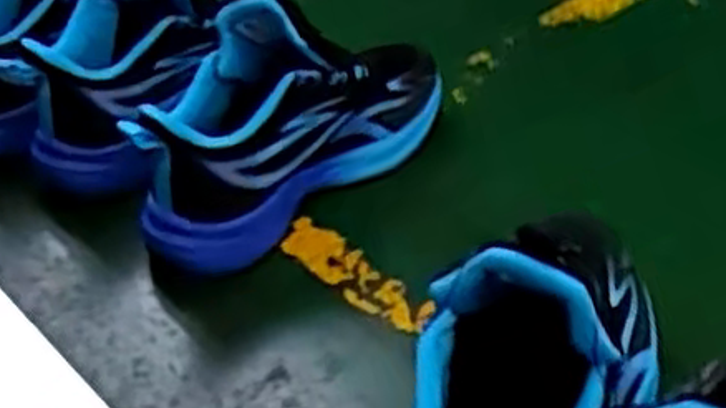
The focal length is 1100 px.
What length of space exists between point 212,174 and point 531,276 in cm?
25.2

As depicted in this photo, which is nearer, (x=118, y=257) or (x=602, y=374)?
(x=602, y=374)

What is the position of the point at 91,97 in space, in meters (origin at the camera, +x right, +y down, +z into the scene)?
(-0.178, -0.070, 0.706)

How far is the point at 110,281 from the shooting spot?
689 mm

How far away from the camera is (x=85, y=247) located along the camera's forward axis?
721 millimetres

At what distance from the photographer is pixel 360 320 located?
2.122 ft

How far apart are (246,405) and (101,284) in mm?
137

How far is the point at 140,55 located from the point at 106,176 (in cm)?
8.4

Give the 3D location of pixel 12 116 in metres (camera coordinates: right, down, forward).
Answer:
(-0.250, -0.062, 0.765)

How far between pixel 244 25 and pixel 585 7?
36.0 cm

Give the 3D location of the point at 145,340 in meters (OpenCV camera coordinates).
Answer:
(-0.128, 0.080, 0.642)

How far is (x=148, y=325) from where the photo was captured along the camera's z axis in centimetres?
65.1

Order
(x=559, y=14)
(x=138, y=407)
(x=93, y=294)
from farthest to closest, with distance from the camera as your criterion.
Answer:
1. (x=559, y=14)
2. (x=93, y=294)
3. (x=138, y=407)

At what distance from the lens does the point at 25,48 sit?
697 mm

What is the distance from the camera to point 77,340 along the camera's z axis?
0.648m

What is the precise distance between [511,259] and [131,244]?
326 millimetres

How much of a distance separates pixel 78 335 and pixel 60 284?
4.8 centimetres

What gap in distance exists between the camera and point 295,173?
0.690 meters

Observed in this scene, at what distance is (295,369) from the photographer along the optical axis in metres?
0.627

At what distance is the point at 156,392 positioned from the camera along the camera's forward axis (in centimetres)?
60.5

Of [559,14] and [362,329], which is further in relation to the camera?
[559,14]

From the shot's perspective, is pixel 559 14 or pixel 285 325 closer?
pixel 285 325

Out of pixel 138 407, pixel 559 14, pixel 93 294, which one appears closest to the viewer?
pixel 138 407
